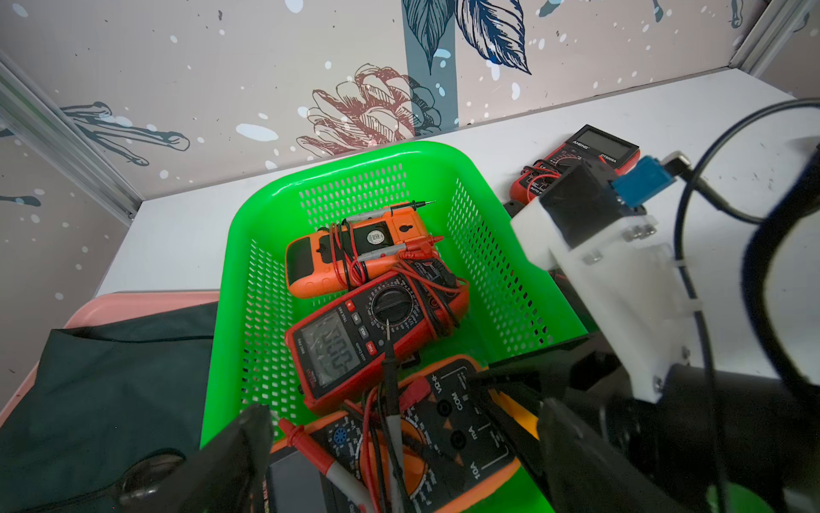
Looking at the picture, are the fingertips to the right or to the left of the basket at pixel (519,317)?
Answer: left
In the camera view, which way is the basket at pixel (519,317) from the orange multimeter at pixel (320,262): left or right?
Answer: right
